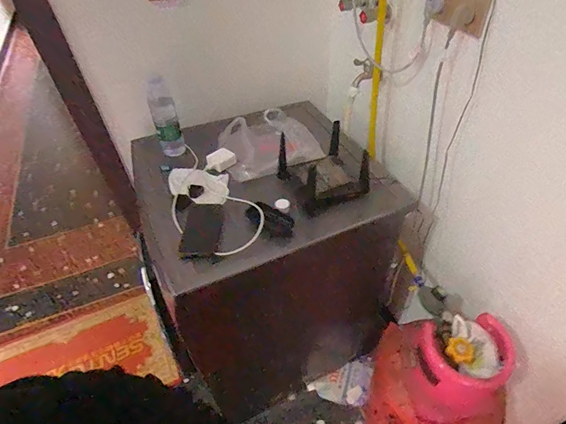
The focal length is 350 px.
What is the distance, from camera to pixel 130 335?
1347 millimetres

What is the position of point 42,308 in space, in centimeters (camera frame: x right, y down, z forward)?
(-92.7, 37.5, 144.6)

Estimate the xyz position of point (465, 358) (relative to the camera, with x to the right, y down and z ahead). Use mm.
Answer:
(379, 305, 683)

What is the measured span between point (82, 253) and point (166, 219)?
2.238ft

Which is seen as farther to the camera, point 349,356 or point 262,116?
point 349,356

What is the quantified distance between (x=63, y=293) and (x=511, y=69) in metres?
1.683

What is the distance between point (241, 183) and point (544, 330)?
31.07 inches

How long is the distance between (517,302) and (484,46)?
1.941 feet

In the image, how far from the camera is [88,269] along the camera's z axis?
1.539 meters

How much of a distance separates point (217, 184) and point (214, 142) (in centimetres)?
33.4

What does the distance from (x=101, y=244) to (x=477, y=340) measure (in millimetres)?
1507

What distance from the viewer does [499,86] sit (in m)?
0.664

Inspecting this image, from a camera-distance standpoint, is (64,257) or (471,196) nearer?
(471,196)

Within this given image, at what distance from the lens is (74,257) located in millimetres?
1593

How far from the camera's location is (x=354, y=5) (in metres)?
0.821

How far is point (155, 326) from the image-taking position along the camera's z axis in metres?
1.372

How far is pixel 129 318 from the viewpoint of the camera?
139.9 centimetres

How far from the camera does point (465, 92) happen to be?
0.701 m

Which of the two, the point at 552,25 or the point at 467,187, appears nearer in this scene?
the point at 552,25

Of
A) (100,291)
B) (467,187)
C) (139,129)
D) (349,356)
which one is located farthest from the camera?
(100,291)

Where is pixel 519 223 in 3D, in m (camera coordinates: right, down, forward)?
(0.553, 0.026, 0.757)

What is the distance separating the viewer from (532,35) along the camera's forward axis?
0.602 m

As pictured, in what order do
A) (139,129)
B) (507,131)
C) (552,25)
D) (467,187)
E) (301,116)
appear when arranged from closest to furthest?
(552,25), (507,131), (467,187), (139,129), (301,116)
